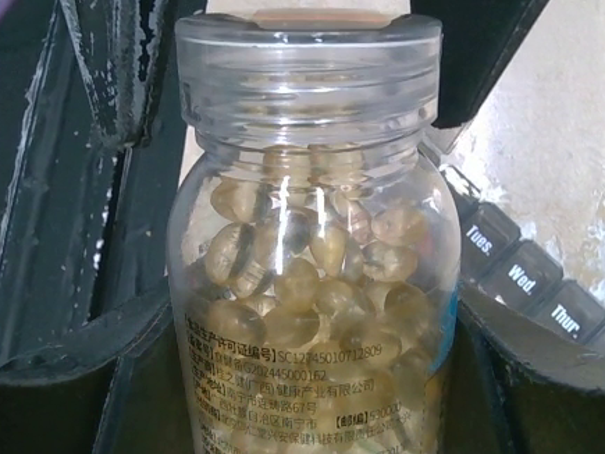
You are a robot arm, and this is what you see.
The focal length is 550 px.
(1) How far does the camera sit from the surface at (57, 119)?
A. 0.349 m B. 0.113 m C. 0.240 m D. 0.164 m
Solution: A
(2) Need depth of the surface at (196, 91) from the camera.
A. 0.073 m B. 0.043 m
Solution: A
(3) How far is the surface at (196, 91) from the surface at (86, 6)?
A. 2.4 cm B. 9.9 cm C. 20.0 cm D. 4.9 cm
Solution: A
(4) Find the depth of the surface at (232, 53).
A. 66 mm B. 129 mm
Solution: A
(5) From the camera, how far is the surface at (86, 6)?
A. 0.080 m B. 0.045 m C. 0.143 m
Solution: A
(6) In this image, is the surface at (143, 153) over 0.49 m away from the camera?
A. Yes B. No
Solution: B
